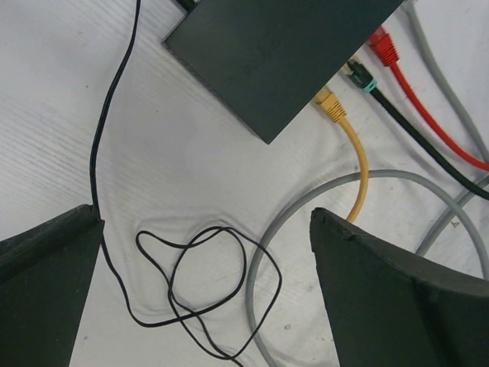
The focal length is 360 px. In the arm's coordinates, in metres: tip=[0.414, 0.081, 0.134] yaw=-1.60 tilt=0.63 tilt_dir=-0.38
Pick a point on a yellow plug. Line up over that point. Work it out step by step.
Yellow plug: pixel (328, 101)
Going straight down, the gripper lands at: (169, 146)
Error right in the picture ≈ 0.116 m
Error up in the picture ≈ 0.032 m
Picture right, in the arm's axes = (cos(yaw), sin(yaw)) = (cos(-1.60), sin(-1.60)) = (-0.029, -1.000)
Picture up, in the arm's axes = (-sin(yaw), cos(yaw)) = (1.000, -0.029)
Move = error right · picture right + error up · picture up = 0.116 · (-0.029, -1.000) + 0.032 · (1.000, -0.029) = (0.029, -0.117) m
Goal = tip + move = (0.414, 0.081) + (0.029, -0.117) = (0.443, -0.036) m
Length of the move = √(0.029² + (-0.117)²) = 0.121 m
Lined up before moving (within 0.02 m)? 0.121 ≥ 0.02, so no
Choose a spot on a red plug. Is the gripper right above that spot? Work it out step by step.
Red plug: pixel (381, 45)
Going straight down, the gripper lands at: (169, 146)
Error right in the picture ≈ 0.155 m
Error up in the picture ≈ 0.072 m
Picture right, in the arm's axes = (cos(yaw), sin(yaw)) = (cos(-1.60), sin(-1.60)) = (-0.029, -1.000)
Picture up, in the arm's axes = (-sin(yaw), cos(yaw)) = (1.000, -0.029)
Move = error right · picture right + error up · picture up = 0.155 · (-0.029, -1.000) + 0.072 · (1.000, -0.029) = (0.068, -0.157) m
Goal = tip + move = (0.414, 0.081) + (0.068, -0.157) = (0.482, -0.076) m
Length of the move = √(0.068² + (-0.157)²) = 0.171 m
Lined up (within 0.02 m)? 0.171 ≥ 0.02, so no
